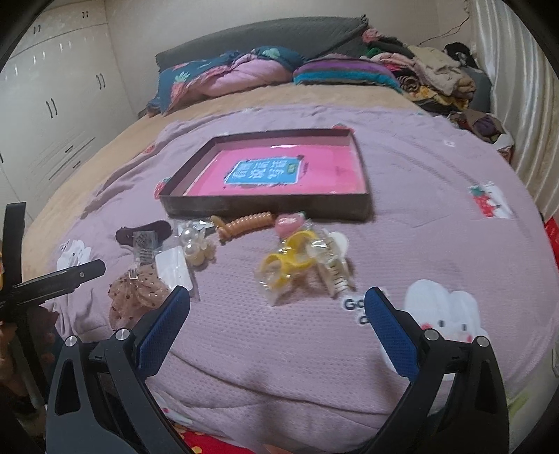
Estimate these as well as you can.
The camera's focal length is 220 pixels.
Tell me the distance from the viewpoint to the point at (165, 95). Depth: 1.085 metres.
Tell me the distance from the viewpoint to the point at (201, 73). Depth: 1.008 metres.
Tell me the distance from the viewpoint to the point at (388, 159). Depth: 0.336 metres.
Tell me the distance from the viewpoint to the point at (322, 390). Depth: 0.139 metres.
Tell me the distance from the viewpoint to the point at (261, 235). Depth: 0.261 metres.
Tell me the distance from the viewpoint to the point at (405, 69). Depth: 1.025 metres.
